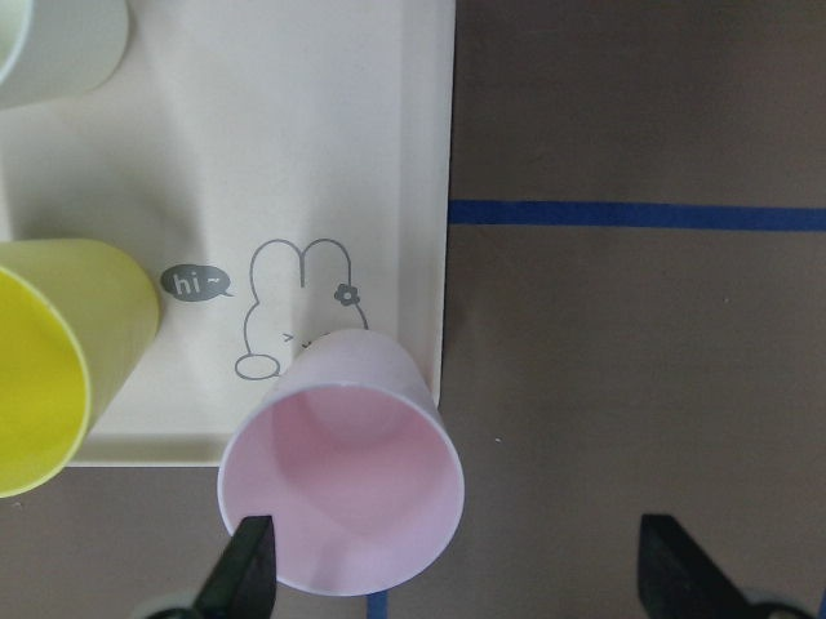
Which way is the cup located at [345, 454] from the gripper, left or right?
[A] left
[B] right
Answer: [A]
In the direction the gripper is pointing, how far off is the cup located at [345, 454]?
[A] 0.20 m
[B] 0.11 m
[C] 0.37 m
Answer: [B]
